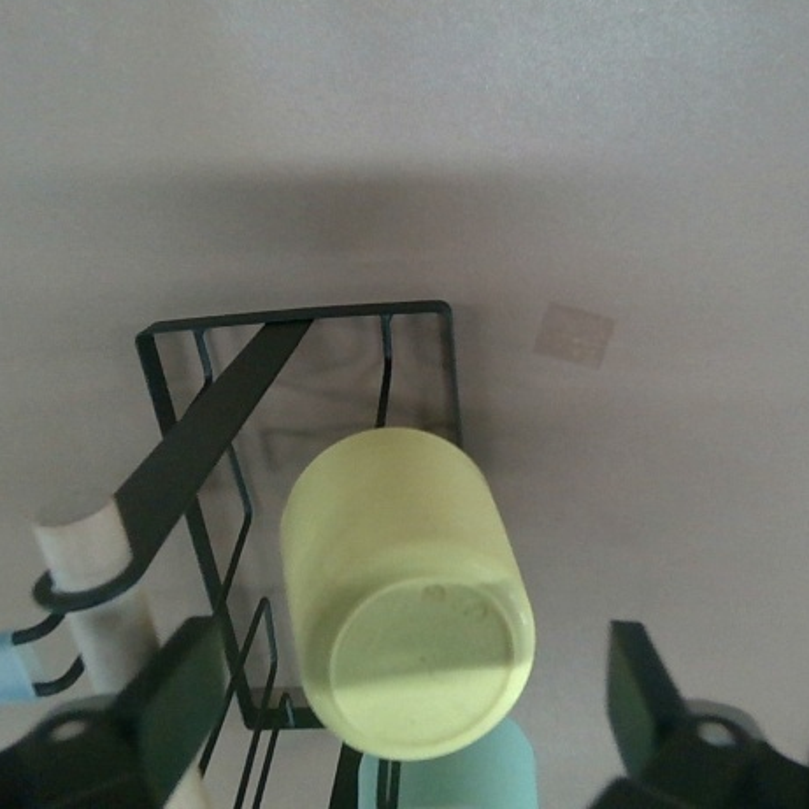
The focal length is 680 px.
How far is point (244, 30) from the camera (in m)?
0.244
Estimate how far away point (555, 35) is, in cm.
24.5
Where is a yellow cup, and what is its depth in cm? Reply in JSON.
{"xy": [402, 599], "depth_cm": 15.9}
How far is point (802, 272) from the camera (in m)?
0.278
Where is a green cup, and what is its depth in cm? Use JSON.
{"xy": [450, 780], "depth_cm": 24.7}
